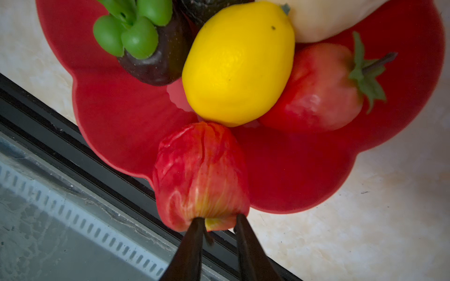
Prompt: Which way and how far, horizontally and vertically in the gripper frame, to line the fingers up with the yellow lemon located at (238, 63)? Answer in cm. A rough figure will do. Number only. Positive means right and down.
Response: [1, -8]

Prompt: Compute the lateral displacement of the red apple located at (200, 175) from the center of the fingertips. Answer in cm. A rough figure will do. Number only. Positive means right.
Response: -1

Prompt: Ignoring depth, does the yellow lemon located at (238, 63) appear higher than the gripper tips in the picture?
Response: yes

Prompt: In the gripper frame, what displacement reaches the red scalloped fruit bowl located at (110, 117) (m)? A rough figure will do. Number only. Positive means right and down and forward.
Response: [-0.09, -0.04, 0.06]

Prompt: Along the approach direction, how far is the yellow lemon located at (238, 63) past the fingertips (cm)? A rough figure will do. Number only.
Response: 3

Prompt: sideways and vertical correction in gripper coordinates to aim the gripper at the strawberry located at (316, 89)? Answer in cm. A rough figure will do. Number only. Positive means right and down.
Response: [6, -7]

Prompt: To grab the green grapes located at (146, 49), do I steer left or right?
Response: left

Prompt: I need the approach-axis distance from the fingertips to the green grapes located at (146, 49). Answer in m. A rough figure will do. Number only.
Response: 0.04

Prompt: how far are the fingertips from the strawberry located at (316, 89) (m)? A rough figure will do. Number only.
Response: 0.10

